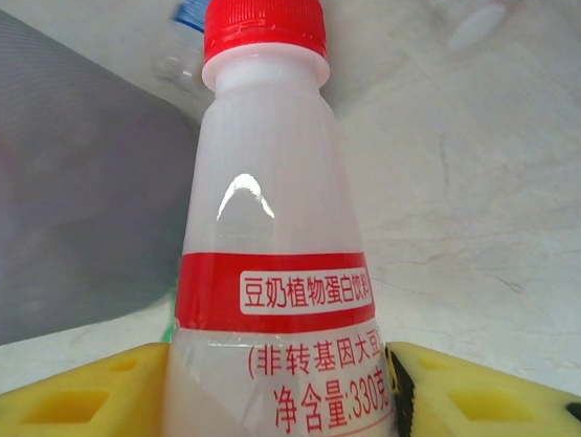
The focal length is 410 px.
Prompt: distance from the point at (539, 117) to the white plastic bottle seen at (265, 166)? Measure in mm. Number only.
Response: 256

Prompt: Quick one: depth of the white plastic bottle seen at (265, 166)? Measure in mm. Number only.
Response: 81

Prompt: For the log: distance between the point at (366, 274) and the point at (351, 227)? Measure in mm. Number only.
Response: 10

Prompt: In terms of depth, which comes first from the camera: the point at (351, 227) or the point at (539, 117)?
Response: point at (351, 227)

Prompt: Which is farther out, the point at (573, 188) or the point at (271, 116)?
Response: point at (573, 188)

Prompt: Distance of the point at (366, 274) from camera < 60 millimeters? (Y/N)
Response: N

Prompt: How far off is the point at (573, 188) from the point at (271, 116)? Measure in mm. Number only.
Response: 248

